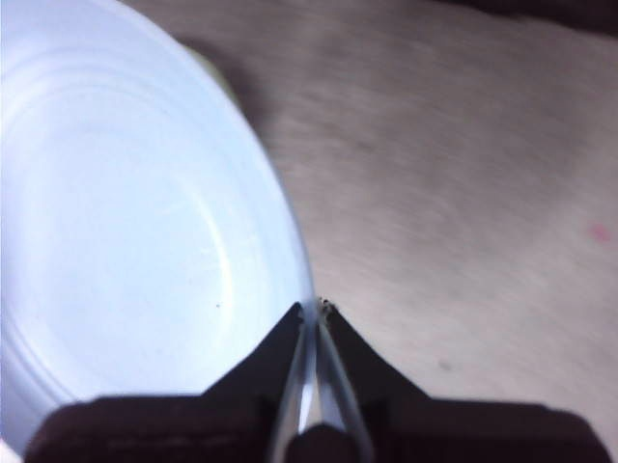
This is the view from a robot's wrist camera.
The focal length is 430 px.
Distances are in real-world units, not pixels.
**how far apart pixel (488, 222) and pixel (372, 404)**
10.0 in

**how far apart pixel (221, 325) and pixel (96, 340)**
2.6 in

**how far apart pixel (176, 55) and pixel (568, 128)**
9.5 in

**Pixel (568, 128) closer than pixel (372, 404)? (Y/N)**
N

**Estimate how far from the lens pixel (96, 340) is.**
7.8 in

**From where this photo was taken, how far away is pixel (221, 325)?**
7.0 in

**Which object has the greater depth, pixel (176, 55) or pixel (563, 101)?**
pixel (563, 101)

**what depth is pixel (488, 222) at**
11.7 in

